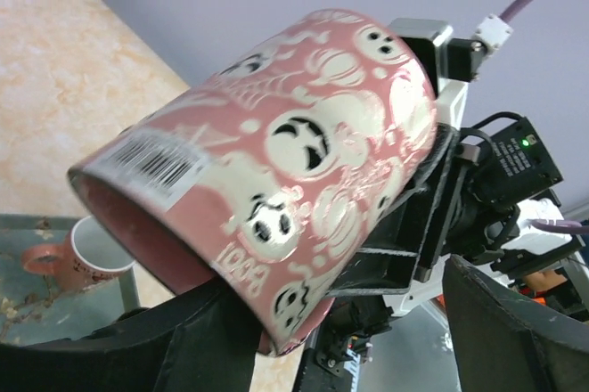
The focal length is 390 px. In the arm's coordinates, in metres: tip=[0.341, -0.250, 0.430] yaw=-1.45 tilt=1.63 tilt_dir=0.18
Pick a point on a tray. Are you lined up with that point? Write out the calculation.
Tray: pixel (25, 314)
Where the gripper would land if lowered straight down: below the picture
Gap right in the picture ≈ -0.070 m
Gap up in the picture ≈ 0.112 m
Picture right, in the arm's axes = (cos(yaw), sin(yaw)) = (cos(-1.45), sin(-1.45)) = (0.121, -0.993)
Picture up, in the arm's axes = (-sin(yaw), cos(yaw)) = (0.993, 0.121)
Move = gap right * picture right + gap up * picture up = -0.070 * (0.121, -0.993) + 0.112 * (0.993, 0.121) = (0.103, 0.083) m
Goal = tip + move = (0.341, -0.250) + (0.103, 0.083) = (0.444, -0.167) m
Length of the move = sqrt(0.103^2 + 0.083^2) = 0.132 m
Lined up (within 0.02 m)? 0.132 >= 0.02, so no
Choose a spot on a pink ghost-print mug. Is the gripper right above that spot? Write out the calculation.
Pink ghost-print mug: pixel (242, 189)
Where the gripper would land if lowered straight down: below the picture
Gap right in the picture ≈ -0.057 m
Gap up in the picture ≈ -0.017 m (as if seen from straight overhead; perspective puts the point's pixel above the landing spot)
Picture right, in the arm's axes = (cos(yaw), sin(yaw)) = (cos(-1.45), sin(-1.45)) = (0.121, -0.993)
Picture up, in the arm's axes = (-sin(yaw), cos(yaw)) = (0.993, 0.121)
Move = gap right * picture right + gap up * picture up = -0.057 * (0.121, -0.993) + (-0.017) * (0.993, 0.121) = (-0.024, 0.055) m
Goal = tip + move = (0.341, -0.250) + (-0.024, 0.055) = (0.317, -0.195) m
Length of the move = sqrt((-0.024)^2 + 0.055^2) = 0.060 m
Lined up (within 0.02 m)? 0.060 >= 0.02, so no
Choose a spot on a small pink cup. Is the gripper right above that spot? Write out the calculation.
Small pink cup: pixel (85, 260)
Where the gripper would land if lowered straight down: below the picture
Gap right in the picture ≈ -0.055 m
Gap up in the picture ≈ 0.141 m
Picture right, in the arm's axes = (cos(yaw), sin(yaw)) = (cos(-1.45), sin(-1.45)) = (0.121, -0.993)
Picture up, in the arm's axes = (-sin(yaw), cos(yaw)) = (0.993, 0.121)
Move = gap right * picture right + gap up * picture up = -0.055 * (0.121, -0.993) + 0.141 * (0.993, 0.121) = (0.133, 0.072) m
Goal = tip + move = (0.341, -0.250) + (0.133, 0.072) = (0.474, -0.178) m
Length of the move = sqrt(0.133^2 + 0.072^2) = 0.151 m
Lined up (within 0.02 m)? 0.151 >= 0.02, so no
